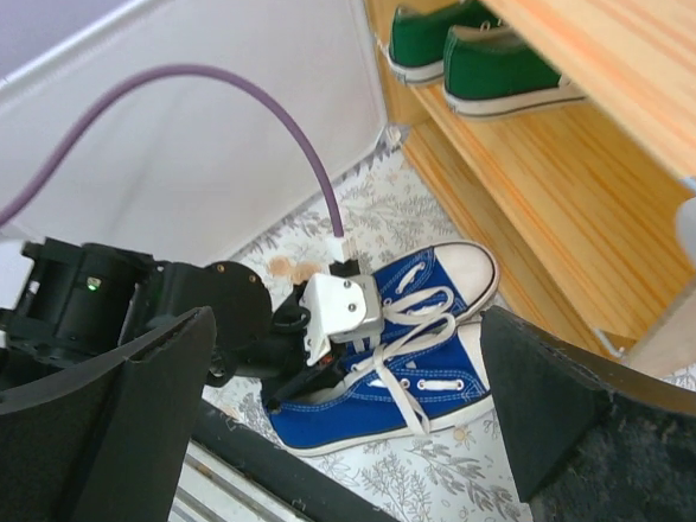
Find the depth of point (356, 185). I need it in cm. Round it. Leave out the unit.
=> 62
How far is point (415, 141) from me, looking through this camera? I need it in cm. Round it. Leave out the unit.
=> 61
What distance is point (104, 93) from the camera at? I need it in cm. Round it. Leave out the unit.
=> 37
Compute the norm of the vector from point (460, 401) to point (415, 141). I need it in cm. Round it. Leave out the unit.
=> 34
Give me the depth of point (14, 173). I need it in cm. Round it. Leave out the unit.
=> 37
